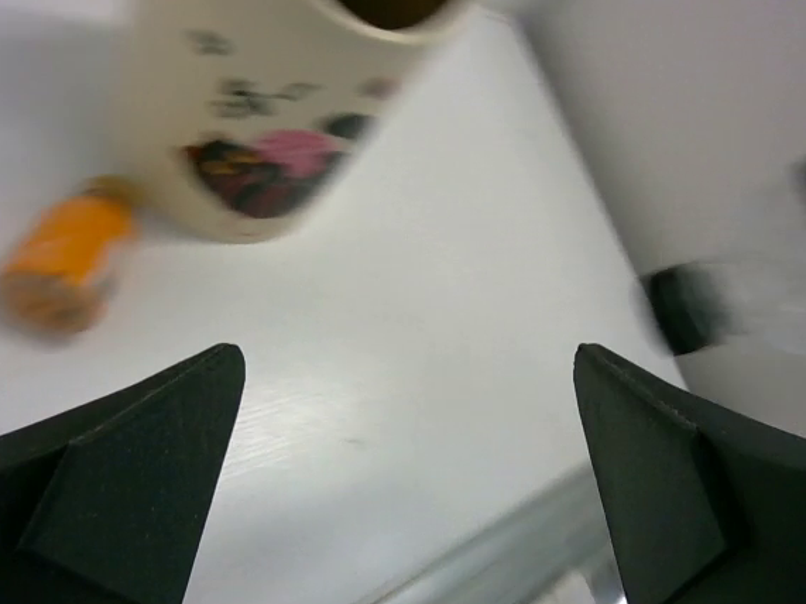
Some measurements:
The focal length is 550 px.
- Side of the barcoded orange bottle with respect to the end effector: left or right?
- left
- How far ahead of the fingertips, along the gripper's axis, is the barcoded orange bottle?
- 139mm
